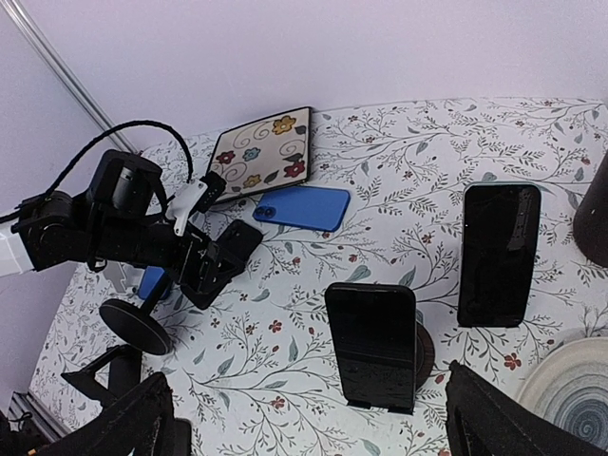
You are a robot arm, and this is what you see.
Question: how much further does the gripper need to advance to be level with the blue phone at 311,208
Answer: Estimated 37.6 cm.

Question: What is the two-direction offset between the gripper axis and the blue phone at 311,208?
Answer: Move 0.9 cm right and 8.9 cm down.

